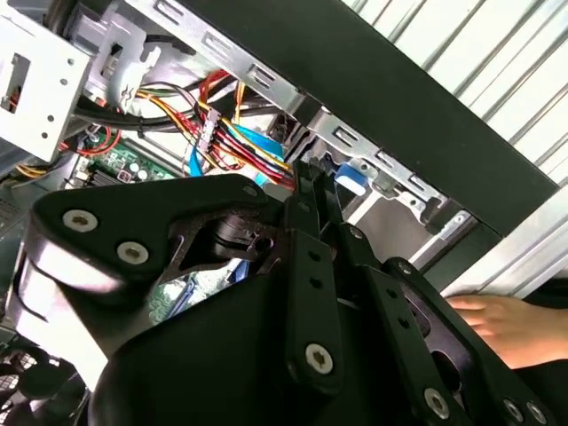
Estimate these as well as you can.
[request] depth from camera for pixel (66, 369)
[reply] 36.0 centimeters
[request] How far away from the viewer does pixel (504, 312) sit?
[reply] 41.1 centimeters
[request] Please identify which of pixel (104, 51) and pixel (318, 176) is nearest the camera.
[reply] Pixel (318, 176)
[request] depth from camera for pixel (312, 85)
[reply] 15.0 centimeters
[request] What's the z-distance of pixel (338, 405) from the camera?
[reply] 6.5 centimeters
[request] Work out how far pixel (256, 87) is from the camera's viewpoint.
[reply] 15.4 centimeters
